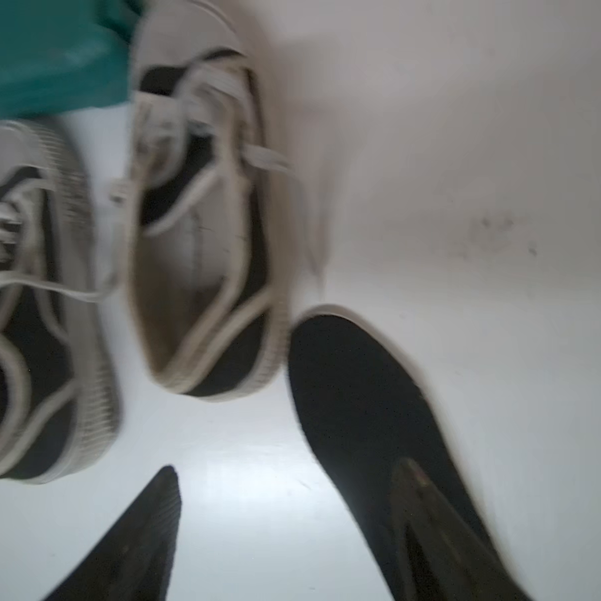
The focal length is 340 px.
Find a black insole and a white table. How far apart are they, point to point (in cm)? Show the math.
Black insole: at (362, 395), depth ≈ 21.9 cm
White table: at (571, 364), depth ≈ 20.0 cm
Difference across the image ≈ 12.1 cm
Depth difference = 21.9 - 20.0 = 1.9 cm
Distance = √(difference across the image² + depth difference²) = √(12.1² + 1.9²) = 12.2 cm
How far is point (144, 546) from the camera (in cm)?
7.4
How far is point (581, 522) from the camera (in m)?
0.20
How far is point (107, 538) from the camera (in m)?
0.07
